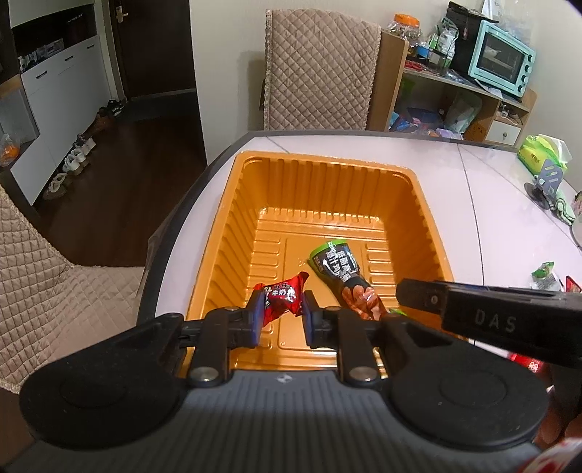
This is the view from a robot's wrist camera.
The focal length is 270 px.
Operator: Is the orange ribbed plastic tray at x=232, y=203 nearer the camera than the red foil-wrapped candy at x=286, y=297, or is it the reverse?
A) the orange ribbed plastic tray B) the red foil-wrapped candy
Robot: B
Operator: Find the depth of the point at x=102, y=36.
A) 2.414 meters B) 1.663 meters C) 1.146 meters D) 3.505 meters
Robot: B
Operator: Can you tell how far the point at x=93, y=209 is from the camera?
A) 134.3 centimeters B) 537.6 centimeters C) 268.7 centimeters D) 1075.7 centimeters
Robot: A
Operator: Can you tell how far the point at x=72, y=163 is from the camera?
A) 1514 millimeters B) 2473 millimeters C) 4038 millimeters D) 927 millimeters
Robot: A
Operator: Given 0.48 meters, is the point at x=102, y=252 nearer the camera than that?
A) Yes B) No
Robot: B
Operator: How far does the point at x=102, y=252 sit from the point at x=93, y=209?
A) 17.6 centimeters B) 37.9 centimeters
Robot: B
